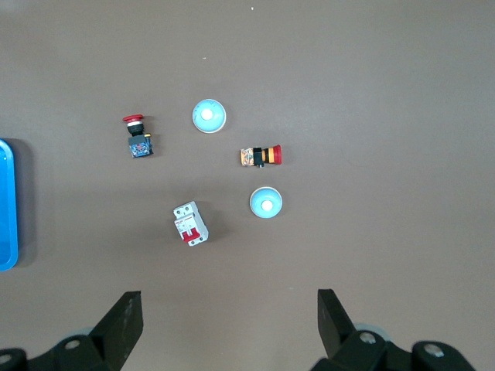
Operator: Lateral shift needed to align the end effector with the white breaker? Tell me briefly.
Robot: Roughly 93 mm to the left.
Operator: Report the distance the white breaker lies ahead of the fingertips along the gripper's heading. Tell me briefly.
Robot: Approx. 377 mm.
